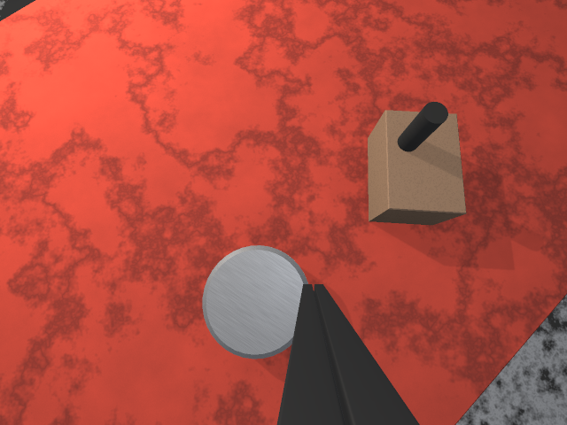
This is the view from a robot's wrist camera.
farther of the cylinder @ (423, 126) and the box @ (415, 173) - The box
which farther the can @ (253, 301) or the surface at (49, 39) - The surface at (49, 39)
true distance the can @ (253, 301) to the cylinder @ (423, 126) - 17.6 cm
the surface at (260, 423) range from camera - 22.0 cm
